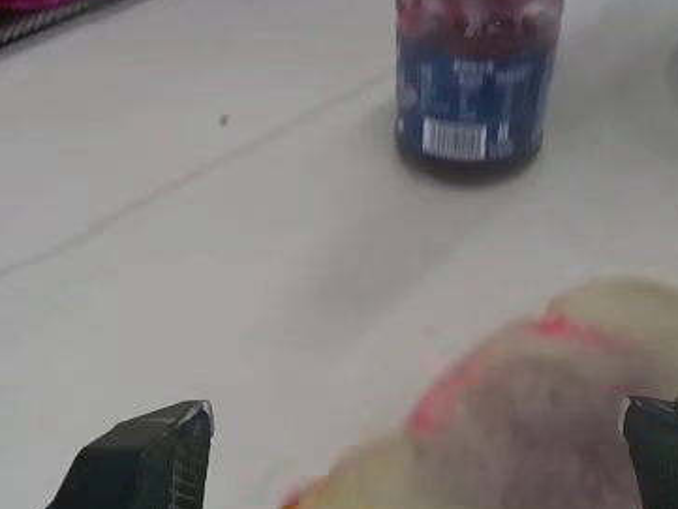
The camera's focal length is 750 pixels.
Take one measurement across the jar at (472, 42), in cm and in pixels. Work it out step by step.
Actual span ≈ 5.4 cm
Endpoints: (398, 37), (555, 48)
Span in the image = √((555 - 398)² + (48 - 37)²) = 157 px
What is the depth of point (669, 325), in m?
0.213
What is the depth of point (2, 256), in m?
0.268
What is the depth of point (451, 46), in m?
0.244
